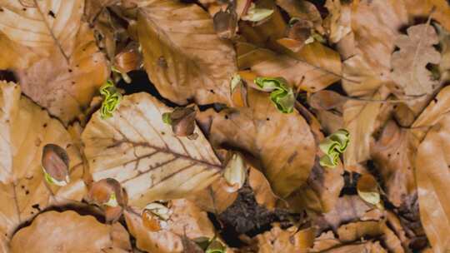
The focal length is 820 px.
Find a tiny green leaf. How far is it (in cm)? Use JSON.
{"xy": [109, 99], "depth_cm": 32.8}
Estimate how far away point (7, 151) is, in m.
0.337
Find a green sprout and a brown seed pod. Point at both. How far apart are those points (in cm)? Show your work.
Green sprout: pixel (278, 92), depth ≈ 32.6 cm
Brown seed pod: pixel (55, 165), depth ≈ 33.2 cm
Difference across the image ≈ 9.4 cm
Depth difference = 33.2 − 32.6 = 0.6 cm
Distance = √(difference across the image² + depth difference²) = √(9.4² + 0.6²) = 9.4 cm
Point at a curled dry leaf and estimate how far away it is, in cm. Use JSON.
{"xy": [147, 153], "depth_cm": 33.5}
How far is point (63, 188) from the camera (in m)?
0.341
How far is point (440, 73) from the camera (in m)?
0.336
